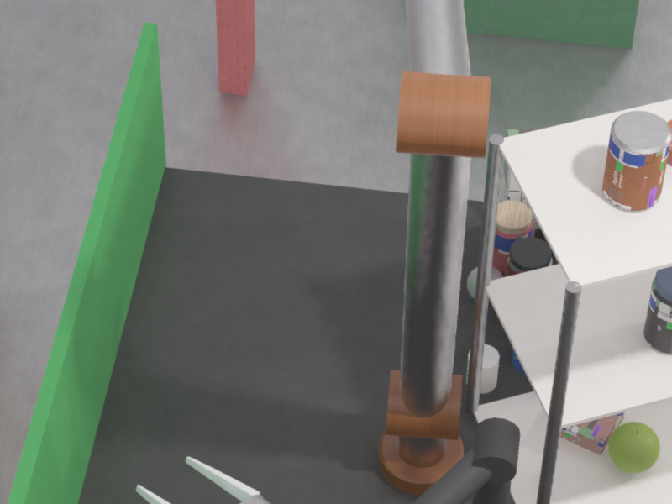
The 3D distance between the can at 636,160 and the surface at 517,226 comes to 2.1 ft.
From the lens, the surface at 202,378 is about 10.9 ft away.
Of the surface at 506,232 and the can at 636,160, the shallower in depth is the can at 636,160.
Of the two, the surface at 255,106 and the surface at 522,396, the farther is the surface at 255,106.
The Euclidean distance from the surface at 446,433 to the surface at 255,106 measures 6.4 ft.
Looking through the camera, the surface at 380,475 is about 10.5 ft away.
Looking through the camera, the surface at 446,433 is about 10.1 ft away.
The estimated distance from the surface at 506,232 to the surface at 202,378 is 1.6 ft.
